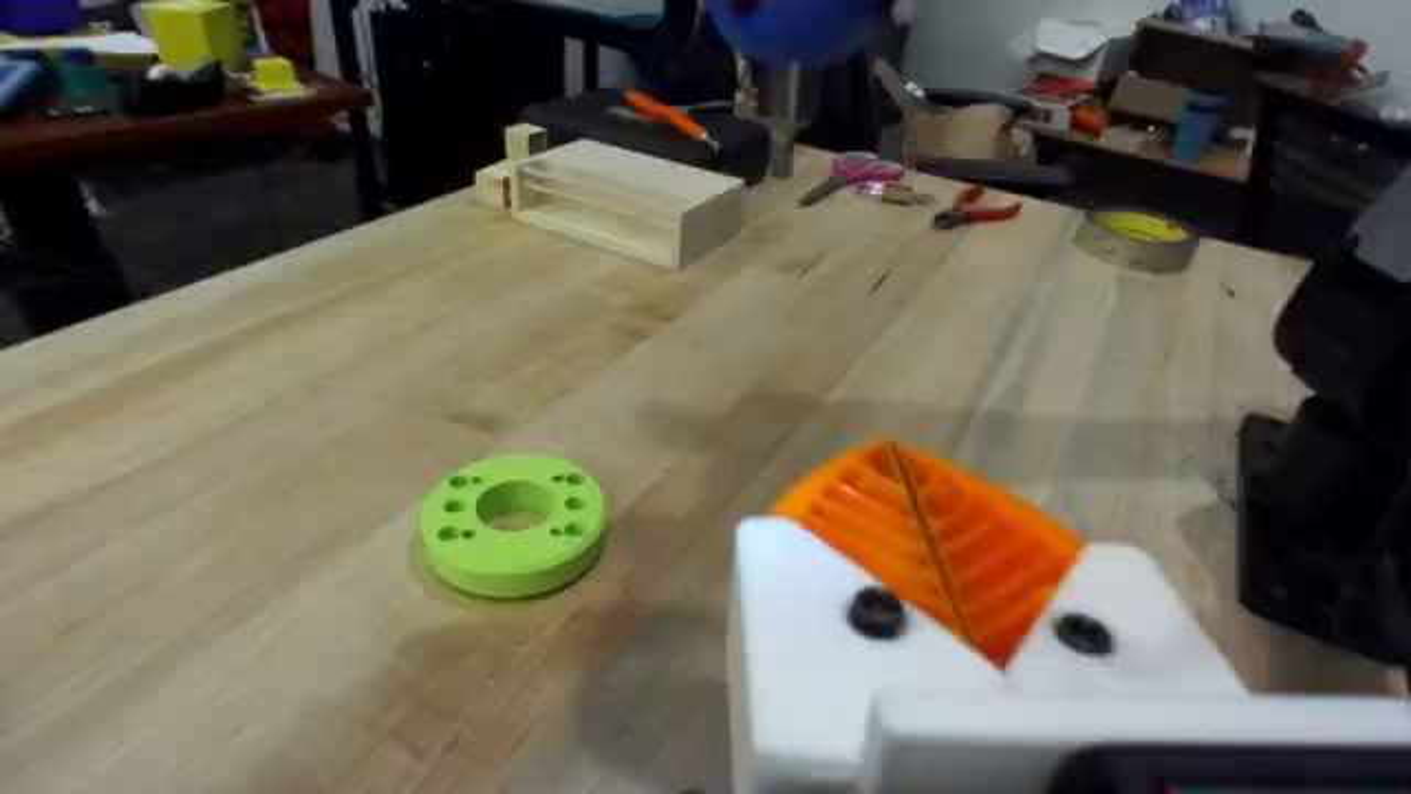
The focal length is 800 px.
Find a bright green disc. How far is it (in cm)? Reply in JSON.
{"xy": [516, 508], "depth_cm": 40.9}
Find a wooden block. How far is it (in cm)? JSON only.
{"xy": [649, 208], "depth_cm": 67.1}
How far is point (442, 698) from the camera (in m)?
0.321
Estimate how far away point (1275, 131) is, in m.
1.460
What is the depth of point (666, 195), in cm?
68.3
